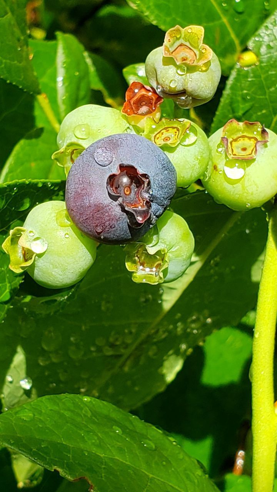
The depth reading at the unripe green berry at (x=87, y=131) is 11.4 centimetres.
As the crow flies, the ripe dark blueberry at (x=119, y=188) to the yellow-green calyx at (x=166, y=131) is 1.3 centimetres.
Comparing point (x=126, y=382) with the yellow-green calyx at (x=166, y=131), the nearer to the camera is the yellow-green calyx at (x=166, y=131).
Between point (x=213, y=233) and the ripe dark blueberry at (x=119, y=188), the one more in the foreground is the ripe dark blueberry at (x=119, y=188).
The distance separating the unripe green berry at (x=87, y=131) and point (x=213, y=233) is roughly 3.5 centimetres.
